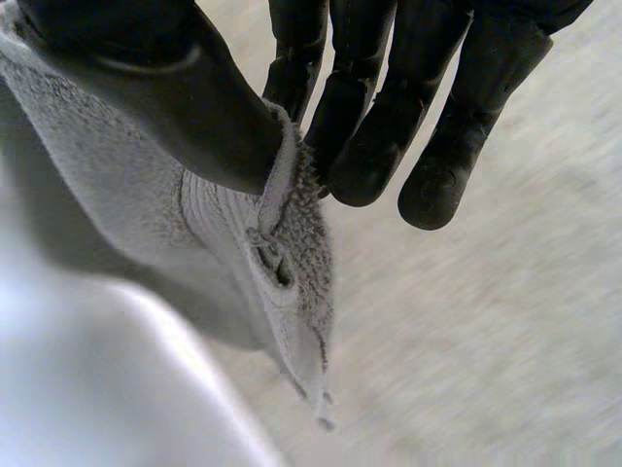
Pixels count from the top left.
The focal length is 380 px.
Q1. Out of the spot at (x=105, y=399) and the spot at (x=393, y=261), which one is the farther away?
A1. Probably the spot at (x=393, y=261).

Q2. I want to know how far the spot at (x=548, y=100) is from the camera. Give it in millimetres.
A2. Maybe 532mm.

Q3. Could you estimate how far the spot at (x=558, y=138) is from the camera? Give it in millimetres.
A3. Estimated at 519mm.

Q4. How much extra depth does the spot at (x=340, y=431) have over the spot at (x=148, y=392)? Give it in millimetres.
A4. The gap is 90mm.

